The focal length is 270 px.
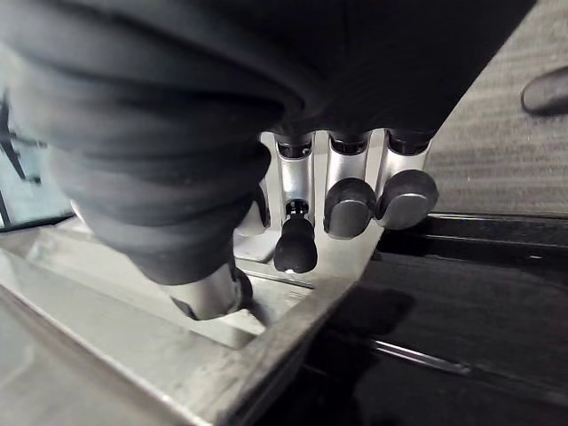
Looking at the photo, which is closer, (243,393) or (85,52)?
(85,52)

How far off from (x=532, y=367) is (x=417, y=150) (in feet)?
0.392

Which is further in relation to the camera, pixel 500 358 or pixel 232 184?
pixel 500 358

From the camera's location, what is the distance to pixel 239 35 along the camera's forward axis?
1.72 inches

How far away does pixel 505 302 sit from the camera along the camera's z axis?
160mm

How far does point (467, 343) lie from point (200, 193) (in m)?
0.164

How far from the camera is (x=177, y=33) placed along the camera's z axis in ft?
0.132

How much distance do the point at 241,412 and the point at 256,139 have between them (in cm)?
11.6

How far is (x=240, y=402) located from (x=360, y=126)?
0.409 ft

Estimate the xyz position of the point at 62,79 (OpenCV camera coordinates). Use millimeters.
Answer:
(-34, -23, 43)

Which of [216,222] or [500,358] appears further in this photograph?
[500,358]

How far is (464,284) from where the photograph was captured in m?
0.179

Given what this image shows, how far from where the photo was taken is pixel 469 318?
0.516ft

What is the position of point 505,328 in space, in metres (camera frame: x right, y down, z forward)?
(0.124, 0.058, 0.146)

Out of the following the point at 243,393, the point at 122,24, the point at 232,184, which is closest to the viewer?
the point at 122,24

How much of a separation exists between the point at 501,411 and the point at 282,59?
0.567 ft

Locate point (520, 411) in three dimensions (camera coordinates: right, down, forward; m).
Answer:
(0.110, 0.086, 0.119)

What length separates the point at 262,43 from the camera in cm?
4.7

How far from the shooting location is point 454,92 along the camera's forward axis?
6.9 cm

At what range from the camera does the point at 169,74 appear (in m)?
0.044

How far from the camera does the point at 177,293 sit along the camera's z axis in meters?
0.083

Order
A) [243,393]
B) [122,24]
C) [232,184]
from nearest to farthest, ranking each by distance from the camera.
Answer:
[122,24]
[232,184]
[243,393]
